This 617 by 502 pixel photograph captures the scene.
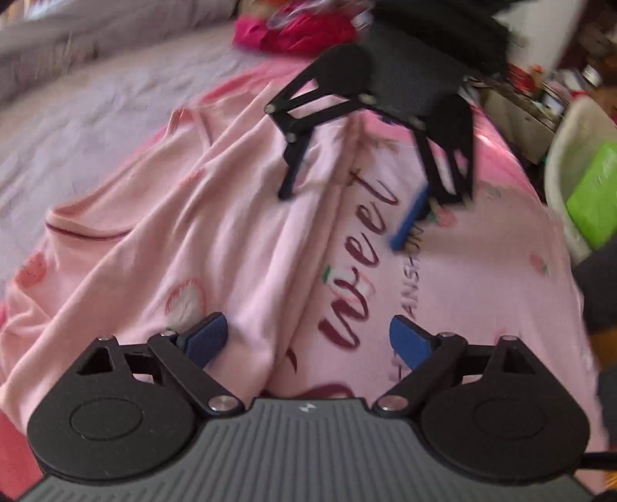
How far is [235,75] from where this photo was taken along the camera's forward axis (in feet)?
1.437

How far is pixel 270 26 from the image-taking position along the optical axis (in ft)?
1.675

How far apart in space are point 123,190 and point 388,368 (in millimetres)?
233

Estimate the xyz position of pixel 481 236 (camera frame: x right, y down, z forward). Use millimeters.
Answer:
(173, -14, 253)

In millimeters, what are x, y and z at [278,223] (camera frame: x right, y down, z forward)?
(-22, -19, 204)

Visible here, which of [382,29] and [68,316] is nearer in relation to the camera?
[68,316]

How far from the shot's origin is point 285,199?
0.720 feet

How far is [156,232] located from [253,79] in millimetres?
383

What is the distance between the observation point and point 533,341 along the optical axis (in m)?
0.179

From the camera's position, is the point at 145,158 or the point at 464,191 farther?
the point at 145,158

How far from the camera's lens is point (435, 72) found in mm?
147

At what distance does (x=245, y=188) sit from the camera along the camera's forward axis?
22.2cm

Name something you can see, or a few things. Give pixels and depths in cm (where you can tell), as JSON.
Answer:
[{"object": "green pack", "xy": [594, 192]}, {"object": "grey sheet", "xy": [96, 108], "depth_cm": 29.2}, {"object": "pale pink shirt", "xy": [239, 239], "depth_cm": 18.7}, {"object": "pale chair", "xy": [570, 146]}]

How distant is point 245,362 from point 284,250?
7.9 centimetres

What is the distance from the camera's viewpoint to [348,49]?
0.521 ft

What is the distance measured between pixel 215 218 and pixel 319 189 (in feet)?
0.295

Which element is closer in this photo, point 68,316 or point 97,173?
point 68,316

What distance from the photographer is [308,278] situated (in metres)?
0.185
